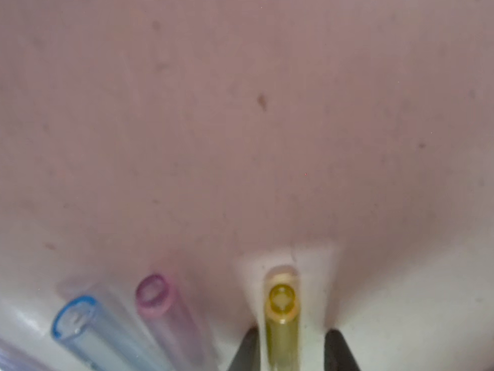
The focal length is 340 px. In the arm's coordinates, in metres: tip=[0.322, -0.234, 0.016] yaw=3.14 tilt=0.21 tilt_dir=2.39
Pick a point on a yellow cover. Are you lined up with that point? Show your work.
Yellow cover: pixel (282, 370)
Spot straight below the gripper: (292, 350)
Gap right in the image ≈ -0.004 m
Gap up in the image ≈ -0.004 m
Image right, in the arm's axes = (cos(yaw), sin(yaw)) = (cos(3.14), sin(3.14)) = (-1.000, 0.002)
Image up, in the arm's axes = (-sin(yaw), cos(yaw)) = (-0.002, -1.000)
Move = gap right × image right + gap up × image up = -0.004 × (-1.000, 0.002) + (-0.004) × (-0.002, -1.000) = (0.004, 0.004) m
Target = tip + move = (0.322, -0.234) + (0.004, 0.004) = (0.326, -0.230) m
Length of the move = √(0.004² + 0.004²) = 0.006 m
Lined up (within 0.02 m)? 0.006 < 0.02, so yes
